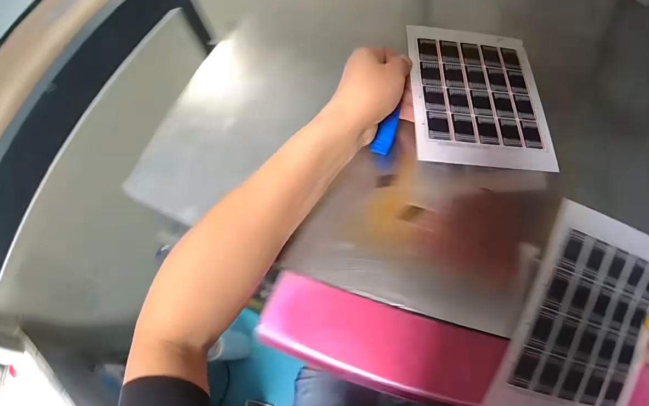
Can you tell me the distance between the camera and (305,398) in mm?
531

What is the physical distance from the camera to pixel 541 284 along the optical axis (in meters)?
0.227

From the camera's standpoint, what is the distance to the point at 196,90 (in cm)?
43.6

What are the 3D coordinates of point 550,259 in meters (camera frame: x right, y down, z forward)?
(0.183, 0.049, 0.226)

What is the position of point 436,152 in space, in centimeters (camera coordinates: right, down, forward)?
(10.0, -4.4, 28.5)

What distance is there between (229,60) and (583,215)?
1.672 feet

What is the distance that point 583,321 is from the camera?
20.9 cm

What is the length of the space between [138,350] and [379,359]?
0.198m

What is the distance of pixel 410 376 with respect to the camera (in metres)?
0.254

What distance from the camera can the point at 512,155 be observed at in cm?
28.4

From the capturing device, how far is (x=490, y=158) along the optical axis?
284 mm

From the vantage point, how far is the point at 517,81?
12.48 inches

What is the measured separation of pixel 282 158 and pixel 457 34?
26.3cm

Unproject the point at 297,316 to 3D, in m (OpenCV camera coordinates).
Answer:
(-0.024, 0.101, 0.286)

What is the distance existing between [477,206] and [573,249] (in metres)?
0.104

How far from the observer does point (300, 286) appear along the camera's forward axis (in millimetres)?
294
